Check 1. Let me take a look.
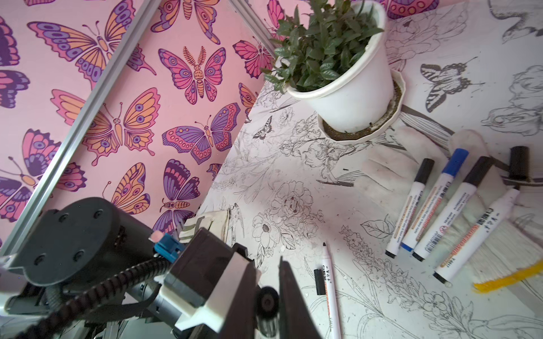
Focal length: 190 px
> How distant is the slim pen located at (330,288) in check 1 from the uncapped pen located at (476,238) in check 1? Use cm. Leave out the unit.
18.7
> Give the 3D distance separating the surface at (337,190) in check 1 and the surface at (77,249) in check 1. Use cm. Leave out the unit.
34.7
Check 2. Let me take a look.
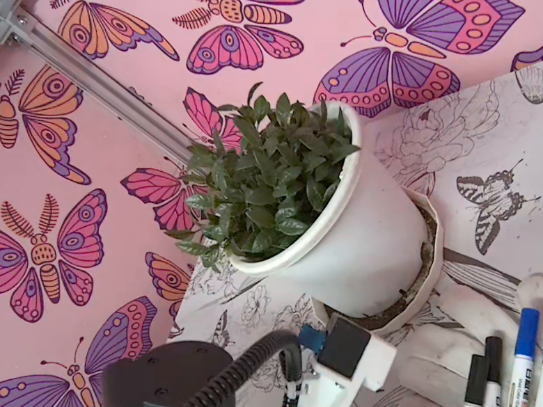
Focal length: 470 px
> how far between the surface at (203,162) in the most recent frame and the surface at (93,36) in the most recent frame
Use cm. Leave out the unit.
44.3
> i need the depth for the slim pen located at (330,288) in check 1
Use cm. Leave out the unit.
29.4
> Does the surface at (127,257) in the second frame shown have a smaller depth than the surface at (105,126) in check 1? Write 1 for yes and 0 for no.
0
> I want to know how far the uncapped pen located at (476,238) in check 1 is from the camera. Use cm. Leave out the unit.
20.8
